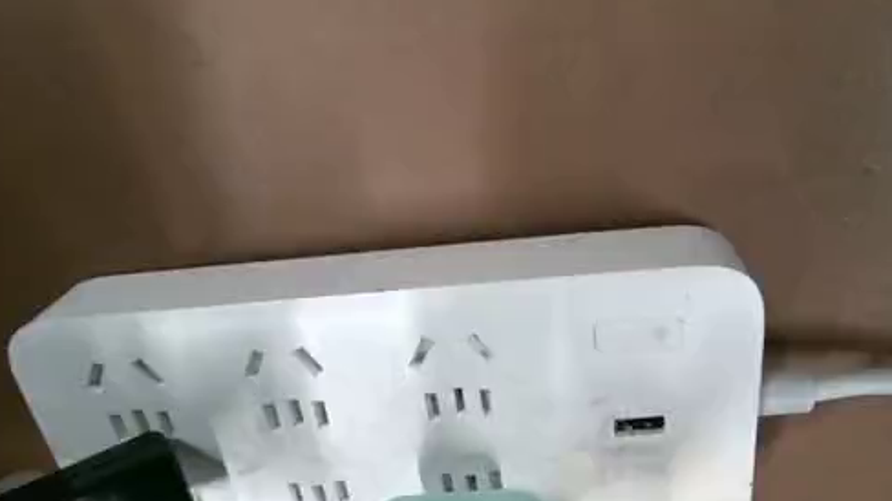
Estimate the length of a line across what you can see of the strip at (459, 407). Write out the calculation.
Real span ≈ 18.2 cm
Edge pixels: (46, 442), (760, 383)
Span in pixels = √((760 - 46)² + (442 - 383)²) = 716 px
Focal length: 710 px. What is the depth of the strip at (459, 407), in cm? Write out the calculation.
Distance from the camera = focal length × real span / span in pixels = 710 × 18.2 / 716 = 18.0 cm
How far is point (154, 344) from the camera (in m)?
0.17
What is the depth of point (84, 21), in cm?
16.0
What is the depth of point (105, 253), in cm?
18.6
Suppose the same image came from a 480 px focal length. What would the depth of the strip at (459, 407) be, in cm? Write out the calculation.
Distance from the camera = focal length × real span / span in pixels = 480 × 18.2 / 716 = 12.2 cm
